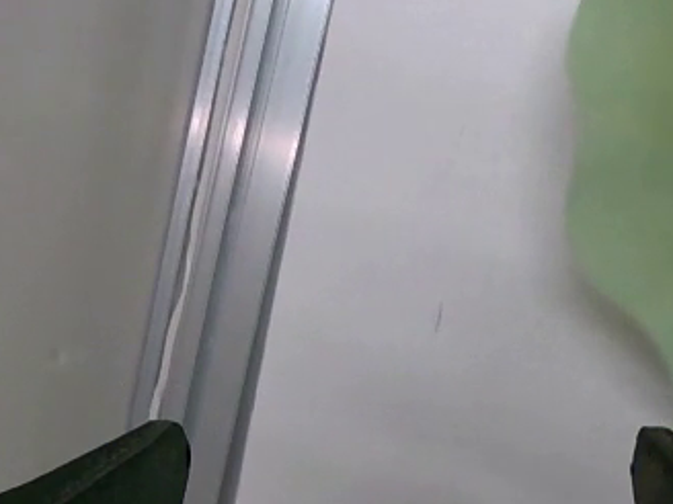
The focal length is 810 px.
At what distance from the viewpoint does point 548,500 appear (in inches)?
13.37

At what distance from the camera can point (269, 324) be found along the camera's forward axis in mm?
392

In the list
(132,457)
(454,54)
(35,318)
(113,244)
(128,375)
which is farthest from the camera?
(128,375)

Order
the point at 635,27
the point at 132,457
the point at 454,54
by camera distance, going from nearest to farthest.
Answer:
the point at 132,457, the point at 635,27, the point at 454,54

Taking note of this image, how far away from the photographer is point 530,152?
0.340 meters

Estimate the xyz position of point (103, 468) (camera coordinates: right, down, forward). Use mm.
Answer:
(-34, 32, 120)

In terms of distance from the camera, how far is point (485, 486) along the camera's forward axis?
35.1 cm

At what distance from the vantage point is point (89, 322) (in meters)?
0.417

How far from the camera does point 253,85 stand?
398 mm

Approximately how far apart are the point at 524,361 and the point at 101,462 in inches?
9.81

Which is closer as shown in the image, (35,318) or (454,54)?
(454,54)

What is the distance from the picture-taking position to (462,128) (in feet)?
1.151

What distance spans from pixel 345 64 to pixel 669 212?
15.8 centimetres

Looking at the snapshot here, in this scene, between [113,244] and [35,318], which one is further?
[113,244]

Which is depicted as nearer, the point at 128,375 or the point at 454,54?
the point at 454,54

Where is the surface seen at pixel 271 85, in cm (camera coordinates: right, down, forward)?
(-2.9, -7.7, 39.4)

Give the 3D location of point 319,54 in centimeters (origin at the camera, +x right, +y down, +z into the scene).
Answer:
(-0.7, -8.8, 38.1)

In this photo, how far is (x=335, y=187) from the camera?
14.77 inches

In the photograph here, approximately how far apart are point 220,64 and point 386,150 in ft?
0.319

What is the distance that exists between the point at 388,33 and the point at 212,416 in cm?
20.9

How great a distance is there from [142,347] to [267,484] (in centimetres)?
10.7

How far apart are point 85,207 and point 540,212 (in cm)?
21.0

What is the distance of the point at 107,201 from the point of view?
40.6 centimetres
